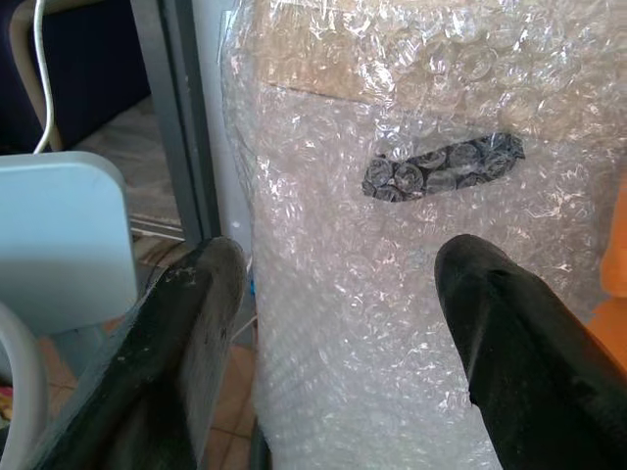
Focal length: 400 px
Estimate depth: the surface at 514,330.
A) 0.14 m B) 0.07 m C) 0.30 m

B) 0.07 m

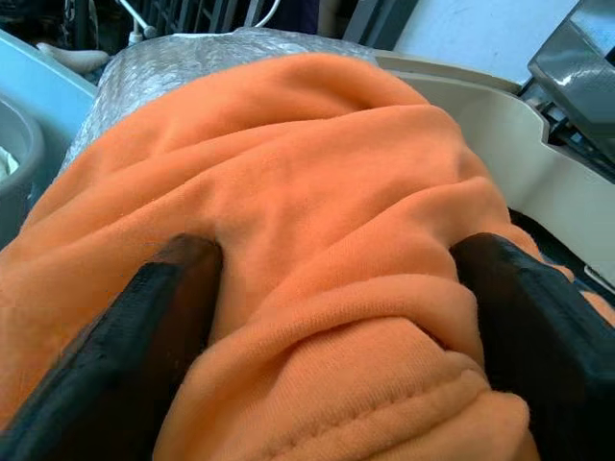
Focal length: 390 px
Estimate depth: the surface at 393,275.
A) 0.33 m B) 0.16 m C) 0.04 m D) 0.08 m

D) 0.08 m

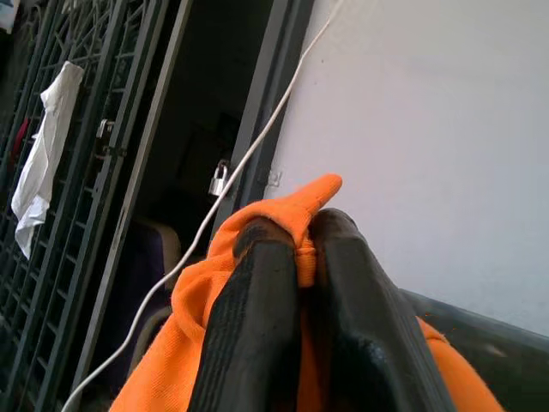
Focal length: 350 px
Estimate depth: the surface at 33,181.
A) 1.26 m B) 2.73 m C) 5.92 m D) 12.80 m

A) 1.26 m

